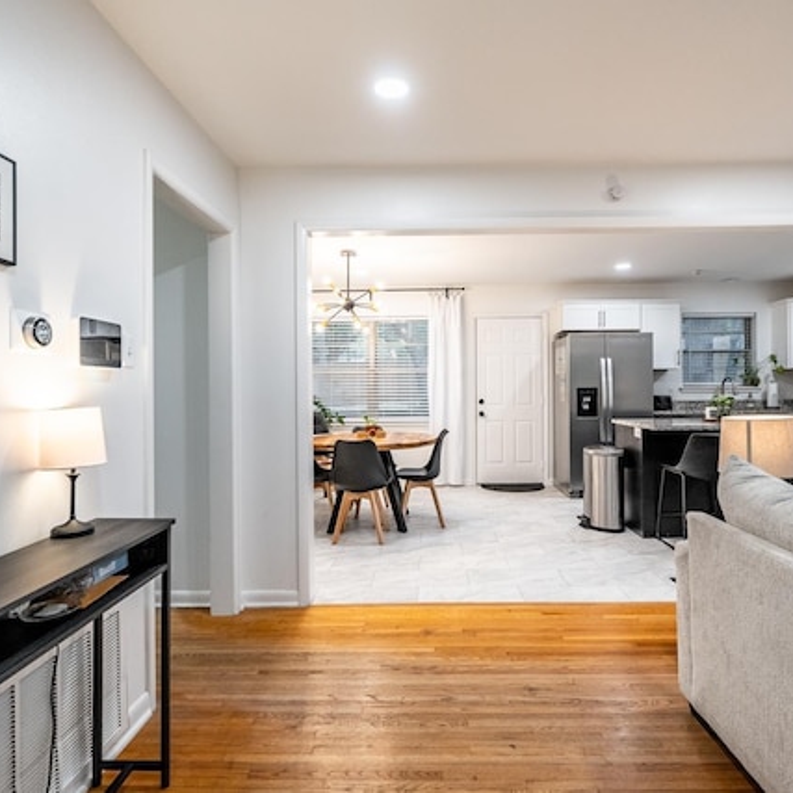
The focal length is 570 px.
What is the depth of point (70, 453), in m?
1.530
